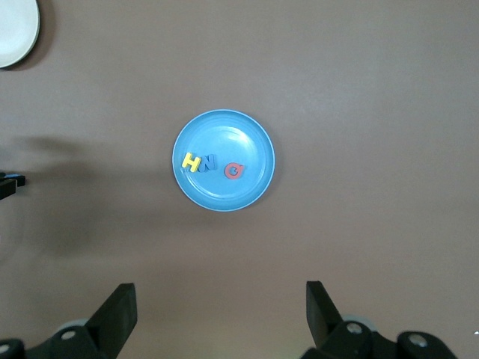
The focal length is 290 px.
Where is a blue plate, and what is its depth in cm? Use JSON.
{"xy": [251, 191], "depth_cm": 57.8}
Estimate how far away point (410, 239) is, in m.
0.596
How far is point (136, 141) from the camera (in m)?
0.583
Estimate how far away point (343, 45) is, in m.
0.537
